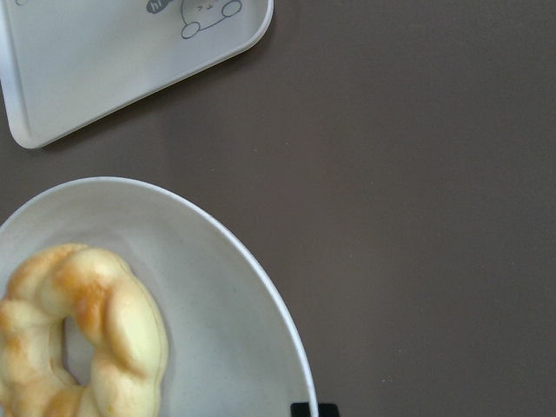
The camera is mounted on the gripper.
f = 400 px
Does pixel (329, 326) appear closer to the camera than pixel (60, 16) in this picture? (Y/N) Answer: Y
Does pixel (135, 405) appear closer to the camera than pixel (455, 235) in this picture? (Y/N) Answer: Y
Does pixel (41, 361) appear closer to the camera than pixel (369, 303) in this picture? (Y/N) Answer: Y
Tell me how far into the scene pixel (231, 117) sits, measured from the camera. A rough figure will do. Answer: 32 centimetres
I'd like to know the distance between pixel (455, 235) and pixel (135, 405). A rough figure will do. Answer: 21 centimetres
